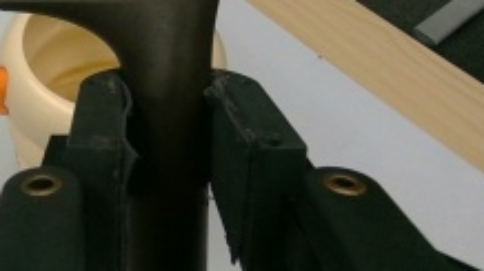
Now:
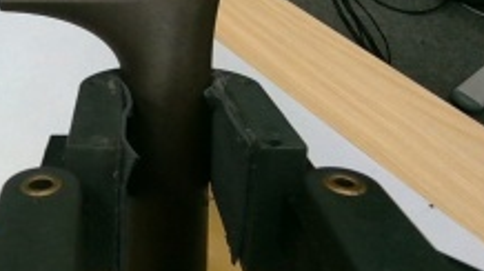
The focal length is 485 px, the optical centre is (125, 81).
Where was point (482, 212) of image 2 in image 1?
[360, 67]
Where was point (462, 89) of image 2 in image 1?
[420, 28]
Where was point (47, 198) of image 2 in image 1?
on the gripper
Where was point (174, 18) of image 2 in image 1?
moved
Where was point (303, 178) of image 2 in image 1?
on the gripper
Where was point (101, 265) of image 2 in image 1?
on the gripper
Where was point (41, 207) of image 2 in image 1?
on the gripper
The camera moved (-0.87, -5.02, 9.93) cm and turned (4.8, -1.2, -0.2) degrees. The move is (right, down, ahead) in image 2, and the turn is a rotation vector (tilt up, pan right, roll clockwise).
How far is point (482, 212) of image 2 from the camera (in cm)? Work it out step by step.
In image 1: (360, 67)
Lens distortion: small
Without the rotation = (360, 67) rotated by (-4.8, 1.2, 0.2) degrees = (373, 109)
Shift in x = 373 − 482 = -109 px
Pixels from centre = 373 − 125 = 248 px
Depth = (focal length × move right − pixels from centre × move ahead) ÷ shift = (485 × (-0.87) − 248 × 9.93) ÷ (-109) = (-421.95 − 2462.64) ÷ (-109) = -2884.59 ÷ (-109) = 26.5 cm
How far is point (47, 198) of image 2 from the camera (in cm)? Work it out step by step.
In image 1: it moves with the camera, so can't triangulate
Estimated depth ≈ 6.7 cm
